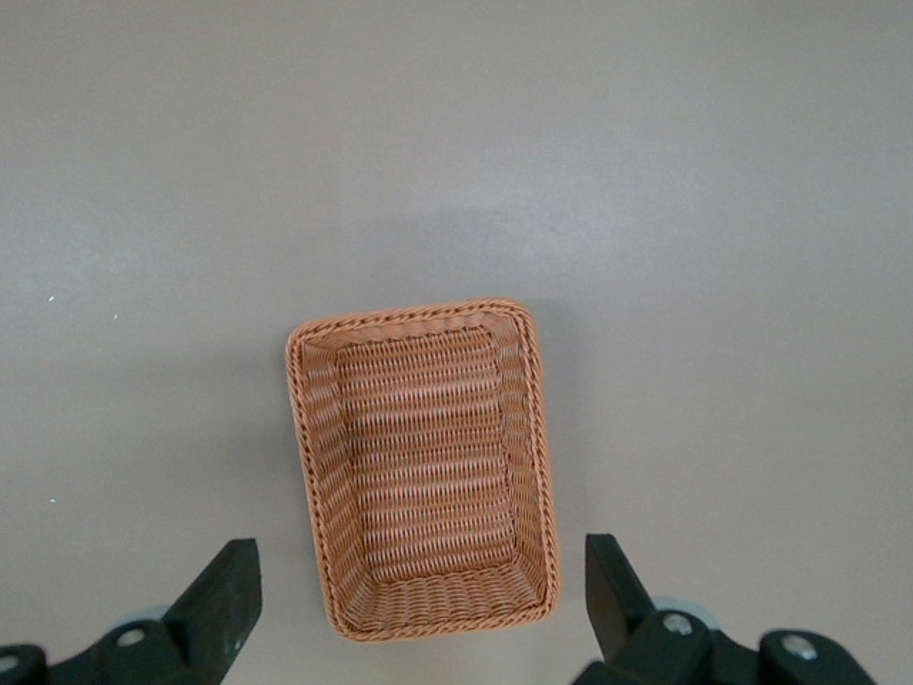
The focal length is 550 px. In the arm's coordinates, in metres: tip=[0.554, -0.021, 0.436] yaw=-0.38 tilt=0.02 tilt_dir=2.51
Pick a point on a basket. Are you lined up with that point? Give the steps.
Basket: at (417, 403)
Where the gripper would land: (454, 356)
Error right in the image ~ -0.041 m
Error up in the image ~ -0.050 m
Image right, in the arm's axes = (cos(yaw), sin(yaw)) = (cos(-0.38), sin(-0.38)) = (0.929, -0.371)
Image up, in the arm's axes = (-sin(yaw), cos(yaw)) = (0.371, 0.929)
Move = error right * image right + error up * image up = -0.041 * (0.929, -0.371) + (-0.050) * (0.371, 0.929) = (-0.057, -0.031) m
Goal = tip + move = (0.554, -0.021) + (-0.057, -0.031) = (0.497, -0.052) m
Length of the move = sqrt((-0.057)**2 + (-0.031)**2) = 0.065 m
Lined up (within 0.02 m)? 0.065 >= 0.02, so no
